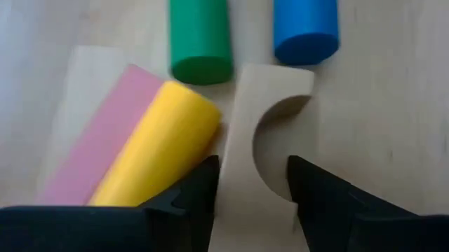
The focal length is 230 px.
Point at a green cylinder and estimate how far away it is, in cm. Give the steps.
Position in the image: (200, 37)
Opposite edges: (171, 42), (230, 42)
Size in the image = 230 - 171 = 59 px
True size ≈ 2.6 cm
Depth = focal length * true size / size in the image = 230 * 2.6 / 59 = 10.1 cm
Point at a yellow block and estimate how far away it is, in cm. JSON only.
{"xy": [163, 151], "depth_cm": 8.7}
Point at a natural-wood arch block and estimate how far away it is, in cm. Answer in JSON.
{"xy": [255, 219], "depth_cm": 7.9}
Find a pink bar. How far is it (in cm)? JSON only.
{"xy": [71, 188], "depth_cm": 10.0}
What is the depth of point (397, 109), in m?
0.110
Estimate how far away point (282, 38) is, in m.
0.096
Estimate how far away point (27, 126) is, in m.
0.124
